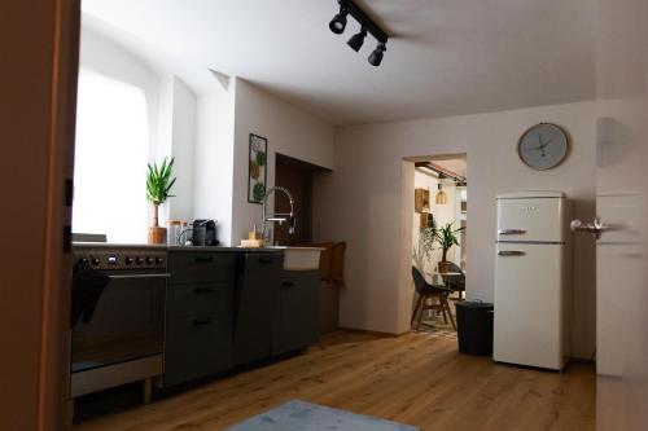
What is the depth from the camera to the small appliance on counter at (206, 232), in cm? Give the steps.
Opposite edges: (191, 241), (219, 241)
Physical size across the line of sight ≈ 22.4 cm
Size in the image = 219 - 191 = 28 px
Focal length ≈ 470 px
Depth = focal length × physical size / size in the image = 470 × 22.4 / 28 = 376.0 cm
